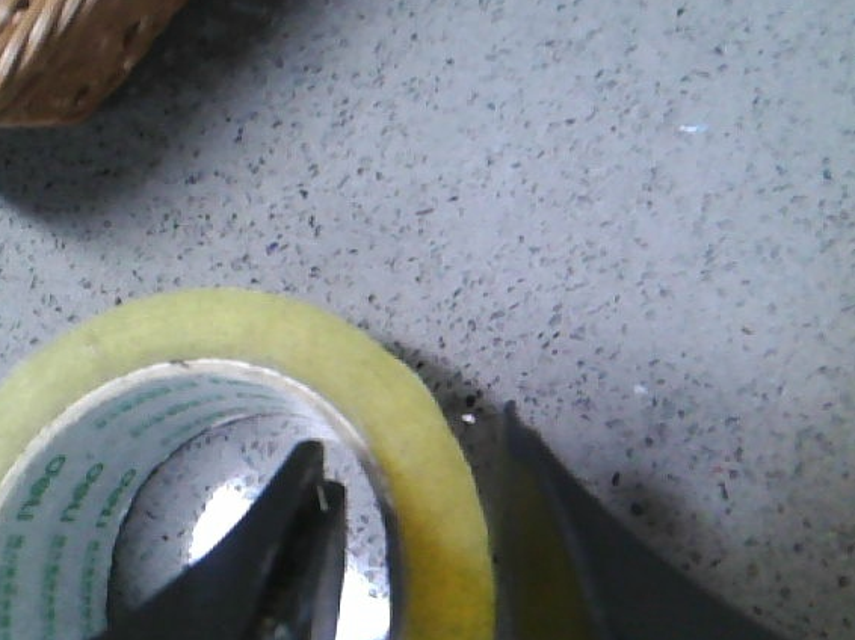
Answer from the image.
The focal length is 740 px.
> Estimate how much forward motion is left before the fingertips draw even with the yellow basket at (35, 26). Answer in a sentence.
The yellow basket at (35, 26) lies ahead of the gripper tips, along the gripper axis, by 6.4 cm.
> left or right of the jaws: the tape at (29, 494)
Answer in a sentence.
The lateral correction needed for the tape at (29, 494) is to the left.
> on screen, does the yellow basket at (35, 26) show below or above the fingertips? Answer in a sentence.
In the photo, the yellow basket at (35, 26) is above the fingertips.
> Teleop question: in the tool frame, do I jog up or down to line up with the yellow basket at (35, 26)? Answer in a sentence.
For pointing at the yellow basket at (35, 26), the required vertical shift in the end effector's frame is up.
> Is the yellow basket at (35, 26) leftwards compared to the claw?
Yes
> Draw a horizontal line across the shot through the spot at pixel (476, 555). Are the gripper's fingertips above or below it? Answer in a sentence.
In the shot, the gripper's fingertips are above the spot at pixel (476, 555).
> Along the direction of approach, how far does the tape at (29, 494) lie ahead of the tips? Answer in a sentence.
The axial distance from the jaws to the tape at (29, 494) is 2.4 cm.
